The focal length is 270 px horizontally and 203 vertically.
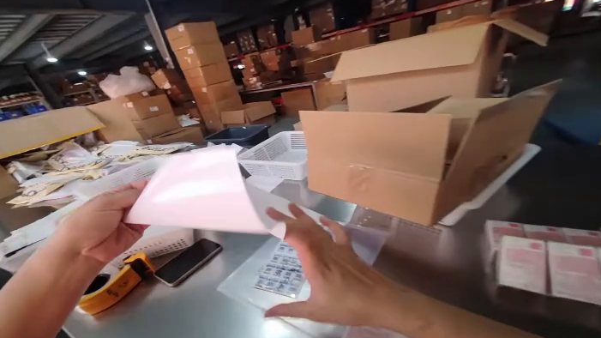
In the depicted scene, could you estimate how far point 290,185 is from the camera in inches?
38.98

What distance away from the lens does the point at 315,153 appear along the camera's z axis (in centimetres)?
56.9

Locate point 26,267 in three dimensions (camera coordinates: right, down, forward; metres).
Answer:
(-0.216, 0.104, 0.174)

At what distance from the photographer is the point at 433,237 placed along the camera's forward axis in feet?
2.24

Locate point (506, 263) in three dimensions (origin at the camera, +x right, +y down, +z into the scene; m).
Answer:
(0.320, 0.199, 0.494)

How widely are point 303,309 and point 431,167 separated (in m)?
0.31

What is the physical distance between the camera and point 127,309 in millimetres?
563

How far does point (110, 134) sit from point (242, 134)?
1050mm

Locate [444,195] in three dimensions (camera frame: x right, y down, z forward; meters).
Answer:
(0.215, 0.054, 0.463)

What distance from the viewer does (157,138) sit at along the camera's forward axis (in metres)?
4.18

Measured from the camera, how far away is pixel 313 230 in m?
0.28

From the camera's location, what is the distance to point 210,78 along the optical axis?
417.6 cm

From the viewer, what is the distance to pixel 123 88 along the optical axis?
4.20 meters

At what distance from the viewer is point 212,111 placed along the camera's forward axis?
174.78 inches

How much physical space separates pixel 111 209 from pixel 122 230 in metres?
0.04
